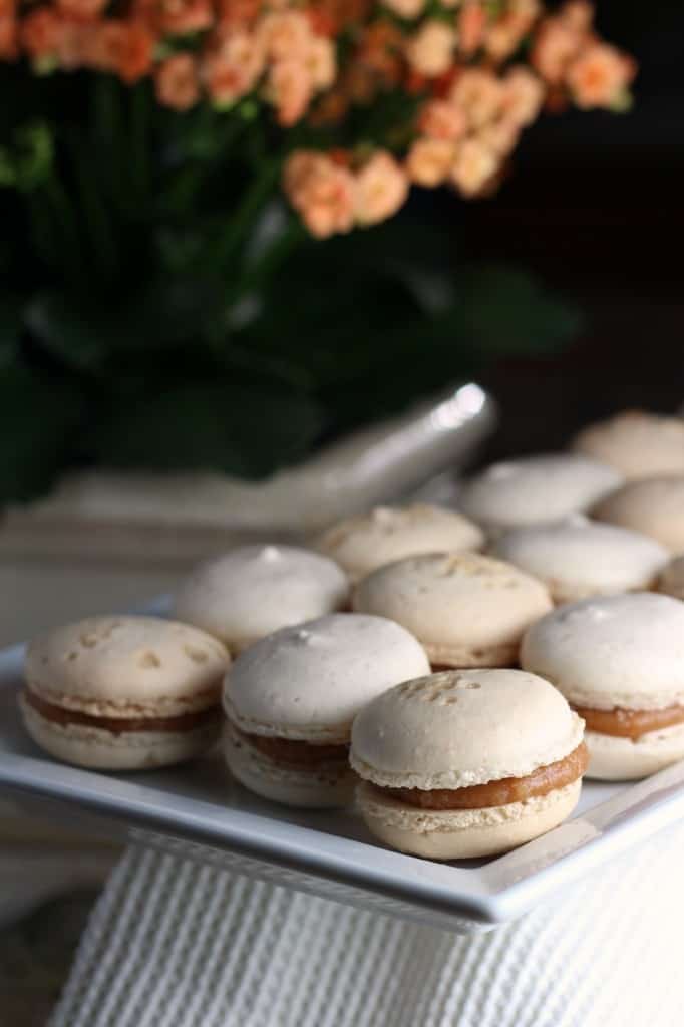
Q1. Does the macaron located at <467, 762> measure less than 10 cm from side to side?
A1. yes

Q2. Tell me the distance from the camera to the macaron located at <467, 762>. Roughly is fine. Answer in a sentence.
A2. I'd say 46 cm.

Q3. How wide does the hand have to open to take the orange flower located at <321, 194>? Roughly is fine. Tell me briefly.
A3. About 2 cm across.

